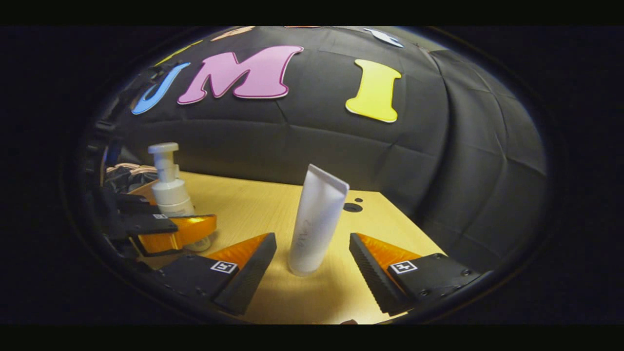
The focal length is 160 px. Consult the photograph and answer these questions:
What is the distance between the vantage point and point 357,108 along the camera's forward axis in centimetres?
37.0

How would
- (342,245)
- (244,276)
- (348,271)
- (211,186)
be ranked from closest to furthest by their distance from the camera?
(244,276) → (348,271) → (342,245) → (211,186)

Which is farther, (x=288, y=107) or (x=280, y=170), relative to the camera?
(x=280, y=170)

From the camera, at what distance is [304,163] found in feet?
1.477

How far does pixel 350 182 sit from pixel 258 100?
39.6 cm

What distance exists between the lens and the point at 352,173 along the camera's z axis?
1.548ft

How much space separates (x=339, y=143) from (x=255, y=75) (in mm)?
332

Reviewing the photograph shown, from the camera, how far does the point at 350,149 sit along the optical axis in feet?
1.404

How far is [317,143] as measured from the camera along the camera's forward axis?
1.371ft

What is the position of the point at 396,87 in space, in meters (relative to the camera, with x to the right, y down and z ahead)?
(0.259, -0.325, 0.349)

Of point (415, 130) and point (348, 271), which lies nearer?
point (348, 271)

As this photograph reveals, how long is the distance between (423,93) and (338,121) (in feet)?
1.204

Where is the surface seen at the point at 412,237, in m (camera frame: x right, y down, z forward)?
(0.216, 0.141, 0.263)

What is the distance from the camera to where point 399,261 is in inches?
3.16

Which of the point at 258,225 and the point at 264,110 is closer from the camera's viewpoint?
the point at 258,225

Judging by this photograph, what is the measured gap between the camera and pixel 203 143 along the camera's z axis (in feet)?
1.282

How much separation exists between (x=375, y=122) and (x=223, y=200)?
1.539ft

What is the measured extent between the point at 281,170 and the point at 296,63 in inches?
14.57

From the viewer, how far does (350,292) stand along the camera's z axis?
14.3 cm

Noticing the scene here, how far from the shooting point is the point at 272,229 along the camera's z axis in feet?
0.860

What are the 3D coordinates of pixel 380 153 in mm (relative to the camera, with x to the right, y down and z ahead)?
(209, -92, 436)

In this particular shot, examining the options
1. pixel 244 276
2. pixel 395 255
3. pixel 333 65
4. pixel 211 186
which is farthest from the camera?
pixel 211 186

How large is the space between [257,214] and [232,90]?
0.382 meters
